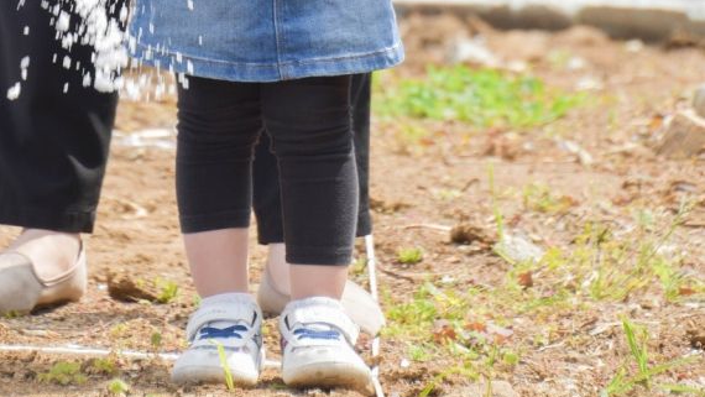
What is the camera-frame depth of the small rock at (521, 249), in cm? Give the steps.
Opposite edges: (498, 239), (538, 263)
Actual span across the line of sight ~ 8.1 cm
Apparent span = sqrt((538 - 498)**2 + (263 - 239)**2) = 47 px
Focal length ~ 3290 px
Distance from the camera = focal length * actual span / apparent span = 3290 * 8.1 / 47 = 567.0 cm
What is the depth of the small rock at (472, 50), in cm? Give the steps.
Opposite edges: (445, 53), (498, 60)
Actual span across the line of sight ~ 14.9 cm
Apparent span = sqrt((498 - 445)**2 + (60 - 53)**2) = 53 px
Distance from the camera = focal length * actual span / apparent span = 3290 * 14.9 / 53 = 924.9 cm
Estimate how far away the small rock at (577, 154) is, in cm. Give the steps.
Opposite edges: (557, 140), (592, 165)
Actual span across the line of sight ~ 9.3 cm
Apparent span = sqrt((592 - 557)**2 + (165 - 140)**2) = 43 px
Distance from the camera = focal length * actual span / apparent span = 3290 * 9.3 / 43 = 711.6 cm
